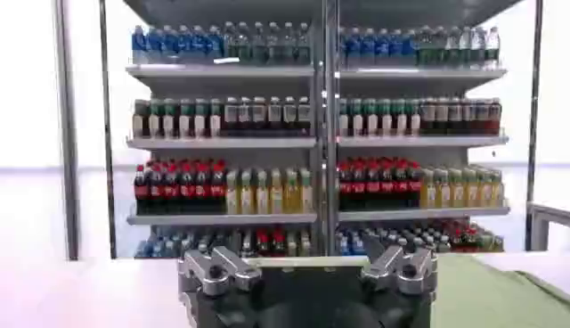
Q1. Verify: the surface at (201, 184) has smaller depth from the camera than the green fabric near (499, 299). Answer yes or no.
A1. no

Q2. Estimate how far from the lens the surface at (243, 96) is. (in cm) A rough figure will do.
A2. 170

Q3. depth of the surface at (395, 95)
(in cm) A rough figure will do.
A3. 183

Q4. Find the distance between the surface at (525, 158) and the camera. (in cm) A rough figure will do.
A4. 217

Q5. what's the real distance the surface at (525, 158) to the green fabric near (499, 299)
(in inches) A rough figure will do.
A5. 86

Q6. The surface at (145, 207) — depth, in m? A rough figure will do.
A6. 1.40

